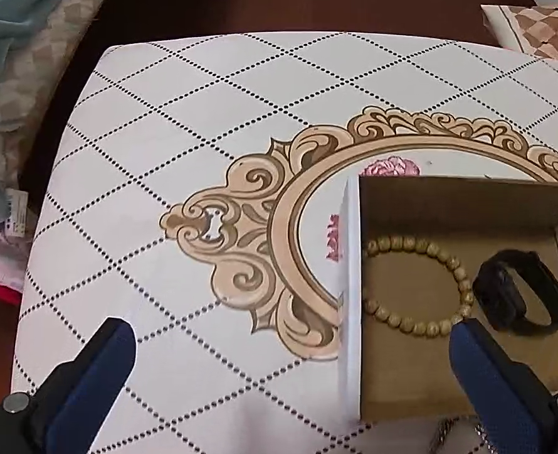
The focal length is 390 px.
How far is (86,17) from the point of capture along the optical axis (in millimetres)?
441

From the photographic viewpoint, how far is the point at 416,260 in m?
0.241

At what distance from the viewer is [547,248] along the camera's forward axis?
0.772 feet

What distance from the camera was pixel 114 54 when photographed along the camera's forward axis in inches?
13.33

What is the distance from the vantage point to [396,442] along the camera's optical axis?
20.2 cm

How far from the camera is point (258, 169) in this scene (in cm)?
27.6

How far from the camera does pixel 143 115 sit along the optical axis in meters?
0.303

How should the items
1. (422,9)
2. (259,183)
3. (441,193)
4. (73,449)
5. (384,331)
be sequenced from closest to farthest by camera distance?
(73,449) → (441,193) → (384,331) → (259,183) → (422,9)

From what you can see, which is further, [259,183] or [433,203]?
[259,183]

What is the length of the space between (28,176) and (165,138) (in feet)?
0.933

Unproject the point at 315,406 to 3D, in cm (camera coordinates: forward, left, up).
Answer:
(21.4, -2.1, -10.9)

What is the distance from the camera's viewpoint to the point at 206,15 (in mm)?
999

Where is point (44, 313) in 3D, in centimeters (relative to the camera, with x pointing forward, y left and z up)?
(24.2, 17.3, -6.5)

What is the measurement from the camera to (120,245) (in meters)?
0.260

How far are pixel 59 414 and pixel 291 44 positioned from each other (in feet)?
1.101

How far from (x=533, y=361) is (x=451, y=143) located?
0.579ft

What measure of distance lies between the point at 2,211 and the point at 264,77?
294mm

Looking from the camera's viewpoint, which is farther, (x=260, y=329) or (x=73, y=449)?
(x=260, y=329)

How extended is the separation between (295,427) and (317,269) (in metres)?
0.101

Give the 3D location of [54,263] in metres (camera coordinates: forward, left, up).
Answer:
(0.256, 0.171, -0.029)

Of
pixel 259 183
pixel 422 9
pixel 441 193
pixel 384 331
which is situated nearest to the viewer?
pixel 441 193

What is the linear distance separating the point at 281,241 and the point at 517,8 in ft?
2.718

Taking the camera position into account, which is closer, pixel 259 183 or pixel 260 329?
pixel 260 329
